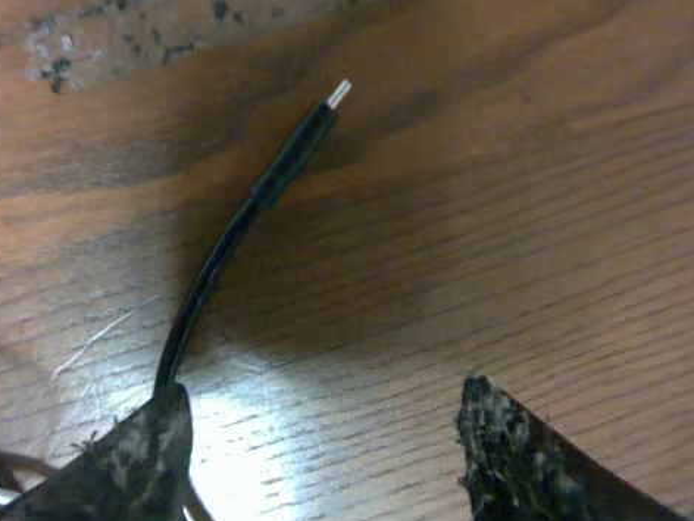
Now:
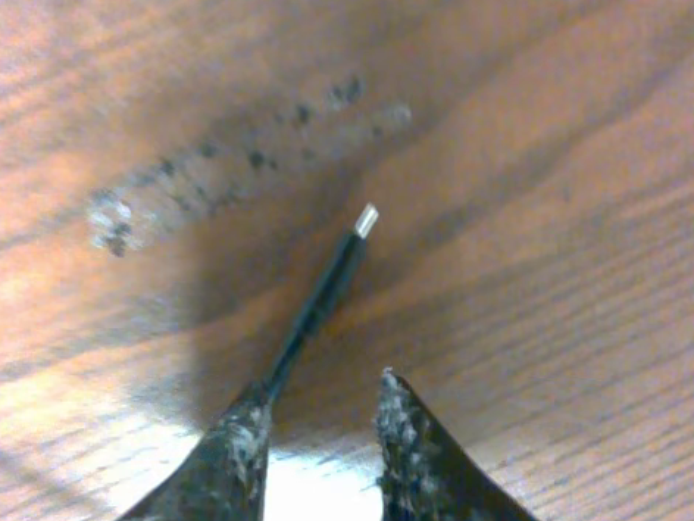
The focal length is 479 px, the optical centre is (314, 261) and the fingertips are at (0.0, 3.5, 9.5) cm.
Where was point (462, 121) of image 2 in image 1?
[440, 2]
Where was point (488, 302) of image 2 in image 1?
[436, 193]
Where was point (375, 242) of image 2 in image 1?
[336, 116]
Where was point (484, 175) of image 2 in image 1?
[452, 64]
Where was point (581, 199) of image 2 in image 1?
[540, 103]
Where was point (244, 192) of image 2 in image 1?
[203, 41]
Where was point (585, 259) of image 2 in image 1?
[533, 163]
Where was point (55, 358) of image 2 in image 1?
out of view
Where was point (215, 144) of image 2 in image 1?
out of view
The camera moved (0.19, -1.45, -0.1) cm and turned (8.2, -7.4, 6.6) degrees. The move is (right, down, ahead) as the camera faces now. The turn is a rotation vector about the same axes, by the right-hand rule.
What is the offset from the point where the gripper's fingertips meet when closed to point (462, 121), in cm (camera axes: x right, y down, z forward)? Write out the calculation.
Same point in image 1: (440, 2)
Lens distortion: small
With the camera's turn undone = (440, 2) rotated by (-8.2, 7.4, -6.6) degrees = (471, 61)
Disparity in y = 61 - 121 = -60 px
Pixels from centre = 61 - 261 = -200 px
Depth = (focal length · move down - pixels from centre · move ahead) / disparity = (479 · (-1.45) - (-200) · (-0.1)) / (-60) = (-694.55 - 20) / (-60) = -714.55 / (-60) = 11.9 cm
Right of the camera = (x - centre x) · depth / focal length = (462 - 314) · 11.9 / 479 = 3.7 cm
Down from the camera = (y - centre y) · depth / focal length = (121 - 261) · 11.9 / 479 = -3.5 cm
From the fingertips = (right, down, depth) - fingertips = (3.7, -3.5, 11.9) - (0.0, 3.5, 9.5) = (3.7, -7.0, 2.4) cm
Between the fingers? no
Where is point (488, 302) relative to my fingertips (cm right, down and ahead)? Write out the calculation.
Same point in image 1: (436, 193)
Lens distortion: small
With the camera's turn undone = (436, 193) rotated by (-8.2, 7.4, -6.6) degrees = (497, 243)
Disparity in y = 243 - 302 = -59 px
Pixels from centre = 243 - 261 = -18 px
Depth = (focal length · move down - pixels from centre · move ahead) / disparity = (479 · (-1.45) - (-18) · (-0.1)) / (-59) = (-694.55 - 1.8) / (-59) = -696.35 / (-59) = 11.8 cm
Right of the camera = (x - centre x) · depth / focal length = (488 - 314) · 11.8 / 479 = 4.3 cm
Down from the camera = (y - centre y) · depth / focal length = (302 - 261) · 11.8 / 479 = 1.0 cm
From the fingertips = (right, down, depth) - fingertips = (4.3, 1.0, 11.8) - (0.0, 3.5, 9.5) = (4.3, -2.5, 2.3) cm
Between the fingers? no
